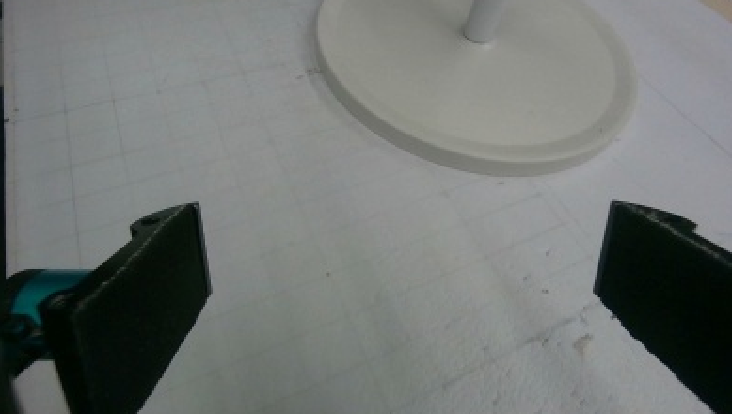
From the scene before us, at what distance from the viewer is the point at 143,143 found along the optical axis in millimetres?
201

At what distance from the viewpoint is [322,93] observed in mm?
236

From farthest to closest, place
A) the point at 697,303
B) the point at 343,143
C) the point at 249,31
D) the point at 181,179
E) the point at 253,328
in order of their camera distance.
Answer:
the point at 249,31
the point at 343,143
the point at 181,179
the point at 253,328
the point at 697,303

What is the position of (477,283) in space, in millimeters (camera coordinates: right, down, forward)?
(49, 34, 183)

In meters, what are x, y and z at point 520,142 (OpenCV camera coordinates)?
(0.080, -0.034, 0.213)

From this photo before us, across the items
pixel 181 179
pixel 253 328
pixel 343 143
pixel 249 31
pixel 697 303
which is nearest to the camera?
pixel 697 303

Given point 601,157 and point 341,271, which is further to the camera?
point 601,157

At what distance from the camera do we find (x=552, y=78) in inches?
9.68

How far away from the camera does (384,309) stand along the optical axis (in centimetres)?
17.1

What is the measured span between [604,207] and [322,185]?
5.80 inches

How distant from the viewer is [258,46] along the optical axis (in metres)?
0.25

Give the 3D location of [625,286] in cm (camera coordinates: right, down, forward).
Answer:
(5.4, 1.7, 8.6)

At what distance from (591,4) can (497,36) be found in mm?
122

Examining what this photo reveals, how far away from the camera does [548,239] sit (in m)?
0.20

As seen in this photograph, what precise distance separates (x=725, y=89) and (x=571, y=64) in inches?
4.68

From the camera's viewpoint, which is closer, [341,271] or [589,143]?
[341,271]

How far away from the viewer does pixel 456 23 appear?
268mm

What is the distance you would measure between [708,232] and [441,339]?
158 mm

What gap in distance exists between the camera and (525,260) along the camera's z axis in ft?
0.63

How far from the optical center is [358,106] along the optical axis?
0.728 ft

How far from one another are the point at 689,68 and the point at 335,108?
0.26 meters

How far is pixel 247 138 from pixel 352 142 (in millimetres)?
55

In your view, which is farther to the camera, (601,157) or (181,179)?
(601,157)
